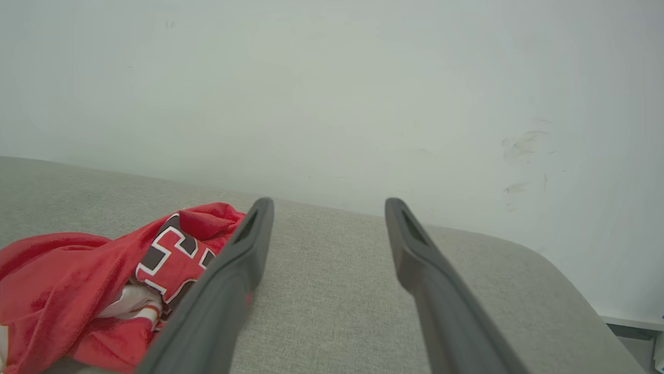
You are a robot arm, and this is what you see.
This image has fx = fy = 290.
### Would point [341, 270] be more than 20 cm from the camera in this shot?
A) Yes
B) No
A

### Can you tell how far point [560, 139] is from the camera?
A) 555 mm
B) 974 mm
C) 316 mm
A

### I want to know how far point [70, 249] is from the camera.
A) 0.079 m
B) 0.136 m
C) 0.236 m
C

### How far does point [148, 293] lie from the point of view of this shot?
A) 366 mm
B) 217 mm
B

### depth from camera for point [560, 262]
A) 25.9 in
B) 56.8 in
A

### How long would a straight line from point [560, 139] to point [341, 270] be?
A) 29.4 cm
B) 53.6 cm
B

